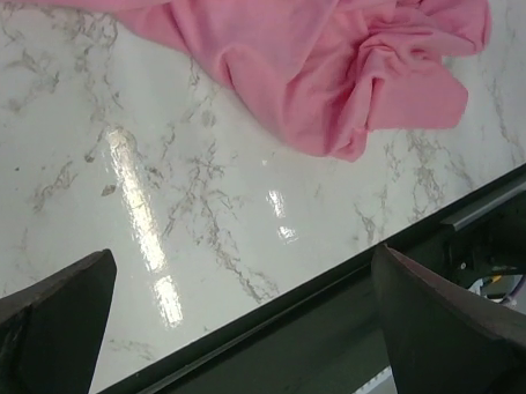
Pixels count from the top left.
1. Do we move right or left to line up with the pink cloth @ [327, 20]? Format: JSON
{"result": "right"}
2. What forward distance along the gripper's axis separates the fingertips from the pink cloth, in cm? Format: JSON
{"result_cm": 27.8}
